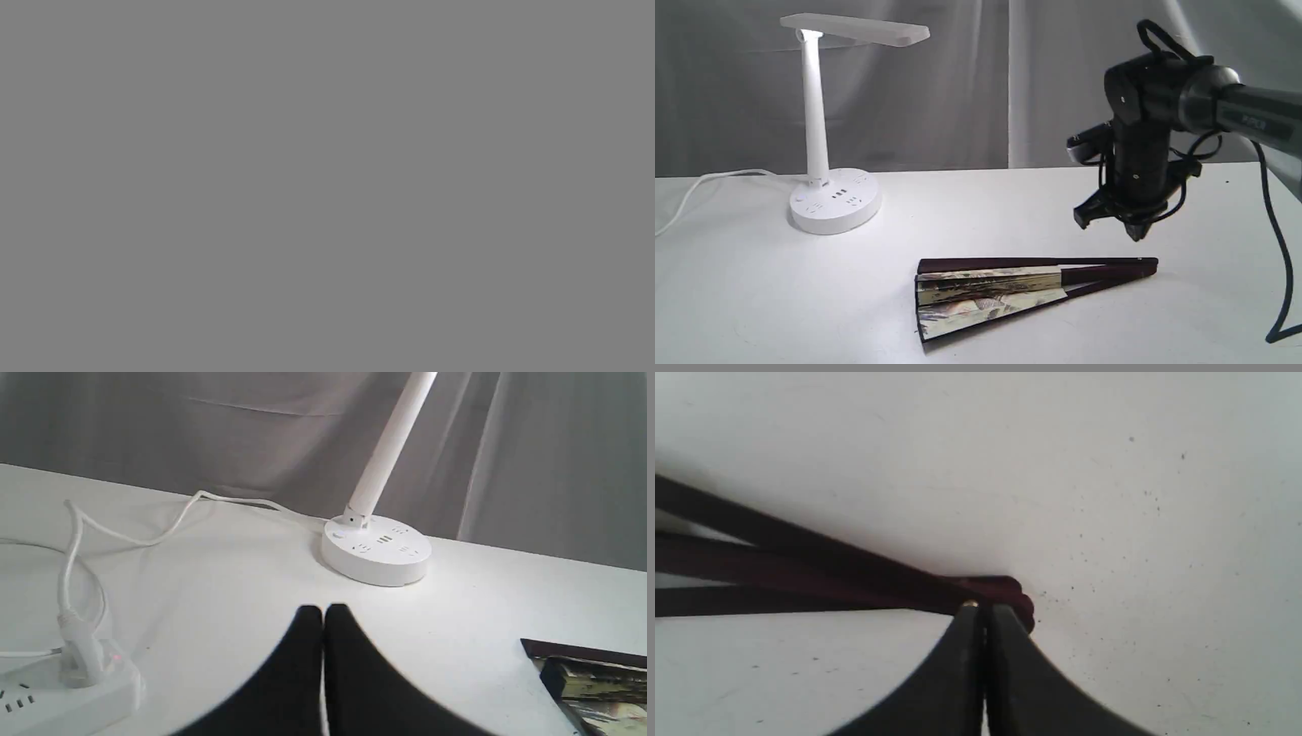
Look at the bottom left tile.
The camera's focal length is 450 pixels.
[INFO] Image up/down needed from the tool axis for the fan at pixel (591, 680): Down.
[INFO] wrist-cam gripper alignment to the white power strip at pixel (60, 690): 17 cm to the left / 14 cm down.
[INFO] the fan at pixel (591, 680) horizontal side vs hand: Right.
